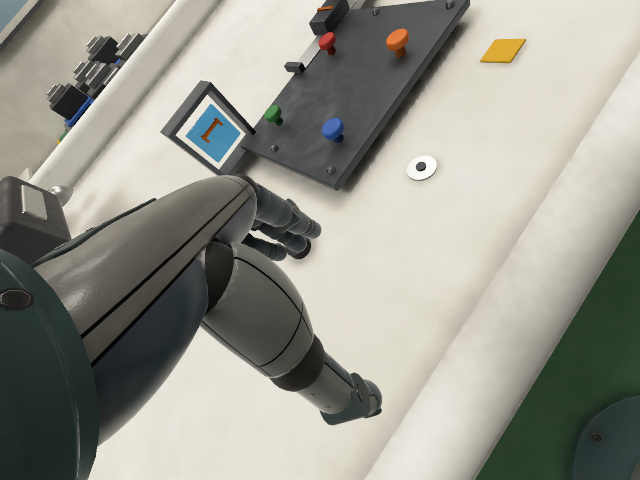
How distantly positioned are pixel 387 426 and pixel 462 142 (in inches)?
16.45

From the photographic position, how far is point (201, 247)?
7.6 centimetres

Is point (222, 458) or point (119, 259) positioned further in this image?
point (222, 458)

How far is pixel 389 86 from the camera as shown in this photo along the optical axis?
20.21 inches

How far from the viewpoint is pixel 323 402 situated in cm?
10.6

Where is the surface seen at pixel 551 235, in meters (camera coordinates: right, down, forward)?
(0.187, -0.004, 0.224)

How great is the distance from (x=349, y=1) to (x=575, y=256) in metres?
0.796

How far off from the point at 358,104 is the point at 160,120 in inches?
37.25

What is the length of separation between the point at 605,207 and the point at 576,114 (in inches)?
9.83

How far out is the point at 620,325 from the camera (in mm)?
821

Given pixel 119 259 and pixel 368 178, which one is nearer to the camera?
pixel 119 259

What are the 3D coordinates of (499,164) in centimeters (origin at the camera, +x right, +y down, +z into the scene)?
(25.7, -10.8, 39.7)

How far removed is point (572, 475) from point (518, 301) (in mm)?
921

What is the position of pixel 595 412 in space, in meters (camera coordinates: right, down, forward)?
(0.761, 0.476, 0.766)

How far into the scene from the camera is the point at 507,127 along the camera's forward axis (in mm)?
414

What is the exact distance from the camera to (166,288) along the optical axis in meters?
0.062

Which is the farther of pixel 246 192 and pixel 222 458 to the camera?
pixel 222 458

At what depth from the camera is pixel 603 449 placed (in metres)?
0.717

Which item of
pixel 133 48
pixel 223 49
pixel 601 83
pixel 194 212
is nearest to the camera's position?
pixel 194 212

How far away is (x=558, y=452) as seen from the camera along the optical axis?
778 mm

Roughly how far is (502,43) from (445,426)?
1.922 feet

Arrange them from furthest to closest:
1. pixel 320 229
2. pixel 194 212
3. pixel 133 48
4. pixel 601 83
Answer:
pixel 133 48, pixel 601 83, pixel 320 229, pixel 194 212

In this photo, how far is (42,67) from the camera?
16.789 ft
